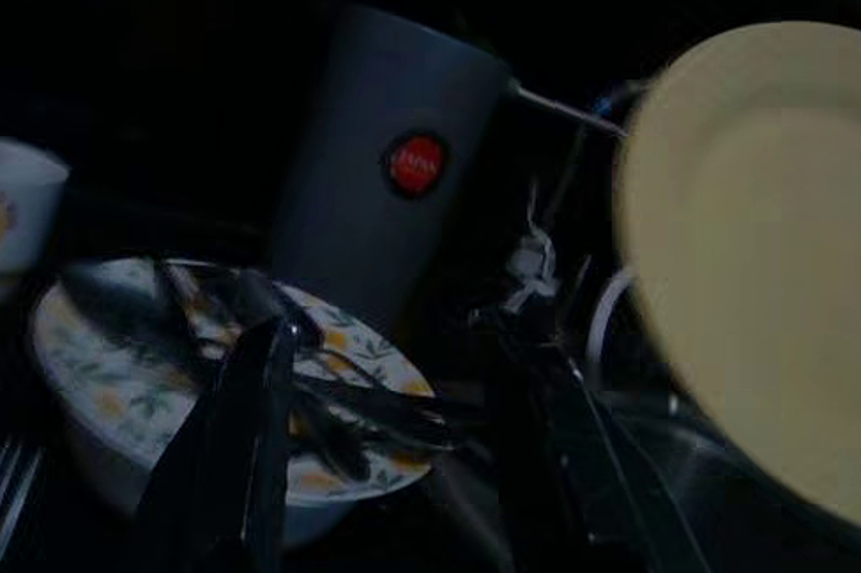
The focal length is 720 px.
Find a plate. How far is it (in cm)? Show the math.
Position in the image: (755, 184)
Edges: (755, 25), (755, 462)
Apparent span = 462 - 25 = 437 px
Real span ≈ 14.3 cm
Distance from the camera = focal length × real span / apparent span = 720 × 14.3 / 437 = 23.6 cm
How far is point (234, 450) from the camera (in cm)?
7.7
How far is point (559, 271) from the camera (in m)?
0.66
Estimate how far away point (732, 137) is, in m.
0.24
